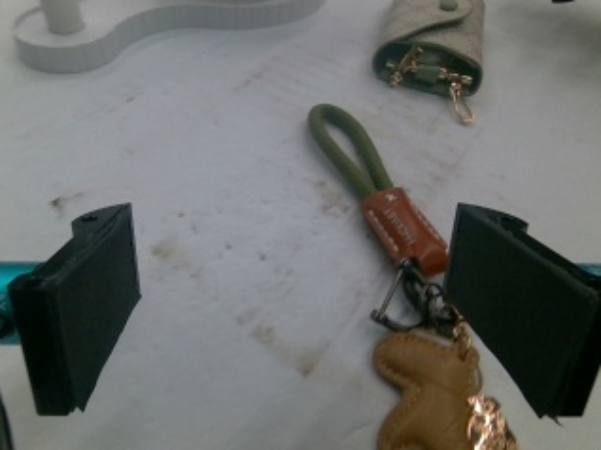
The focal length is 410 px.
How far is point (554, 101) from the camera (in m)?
0.250
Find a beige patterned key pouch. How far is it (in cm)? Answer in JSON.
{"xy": [429, 55], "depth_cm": 23.1}
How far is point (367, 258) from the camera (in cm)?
16.4
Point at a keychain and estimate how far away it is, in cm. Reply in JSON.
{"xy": [443, 416], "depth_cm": 12.1}
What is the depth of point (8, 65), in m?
0.229
